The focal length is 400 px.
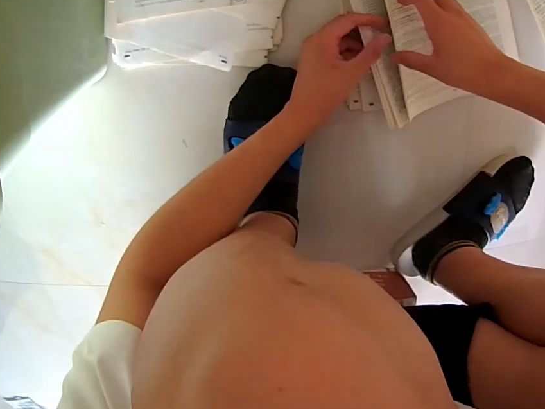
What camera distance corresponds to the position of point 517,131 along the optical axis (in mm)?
515

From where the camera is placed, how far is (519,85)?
0.292m

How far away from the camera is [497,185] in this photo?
521mm

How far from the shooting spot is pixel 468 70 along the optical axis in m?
0.336

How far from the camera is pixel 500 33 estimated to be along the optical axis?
43.6 centimetres

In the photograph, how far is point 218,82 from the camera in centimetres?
48.5

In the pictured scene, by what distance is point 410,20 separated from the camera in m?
0.444
